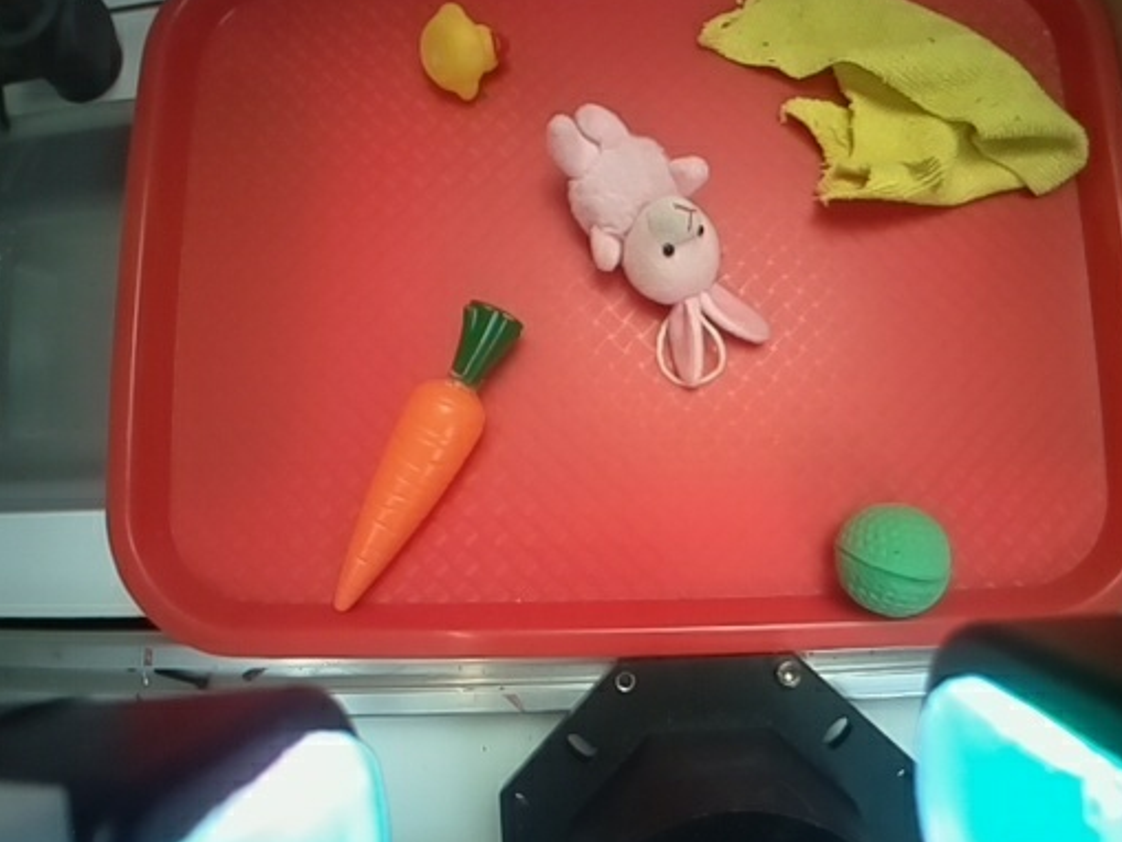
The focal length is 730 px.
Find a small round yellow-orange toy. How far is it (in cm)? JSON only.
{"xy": [457, 51], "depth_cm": 28.1}
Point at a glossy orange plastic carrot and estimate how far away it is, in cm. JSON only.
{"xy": [415, 481], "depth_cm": 26.9}
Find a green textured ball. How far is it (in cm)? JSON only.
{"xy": [893, 560], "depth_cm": 26.4}
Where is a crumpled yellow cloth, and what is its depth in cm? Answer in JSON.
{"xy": [926, 98], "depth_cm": 29.5}
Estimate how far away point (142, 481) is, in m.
0.274
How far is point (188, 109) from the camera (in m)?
0.292
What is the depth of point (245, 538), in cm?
28.4
